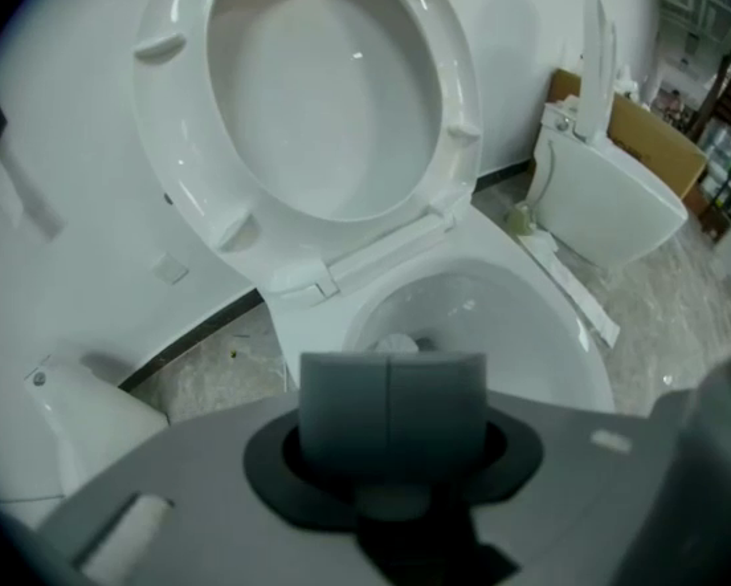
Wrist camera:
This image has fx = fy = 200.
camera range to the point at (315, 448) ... 0.061 meters
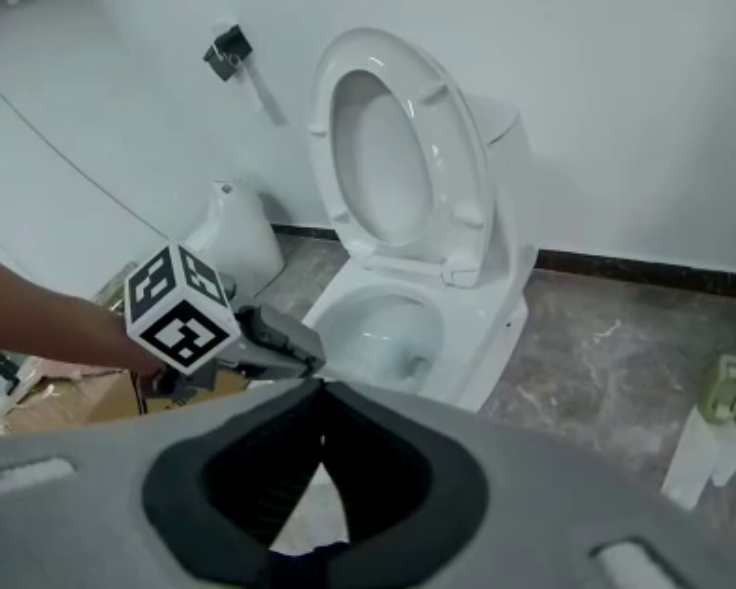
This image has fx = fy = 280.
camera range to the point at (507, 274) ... 0.465 meters
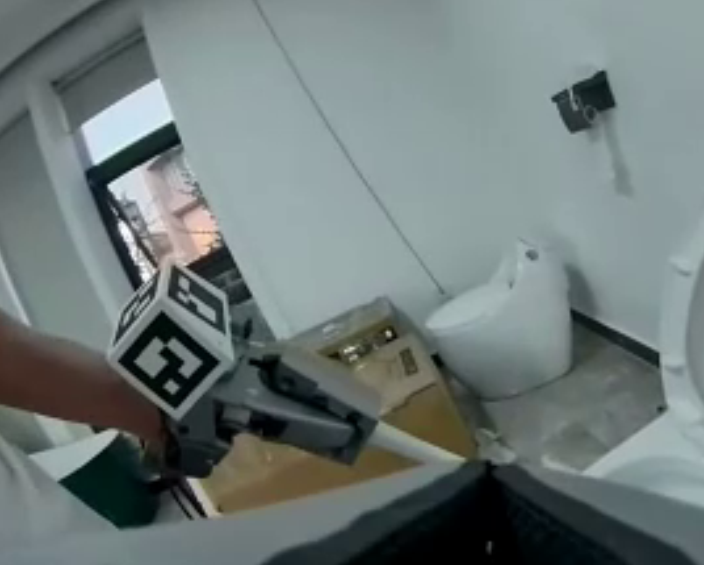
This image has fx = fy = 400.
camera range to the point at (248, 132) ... 2.064 meters
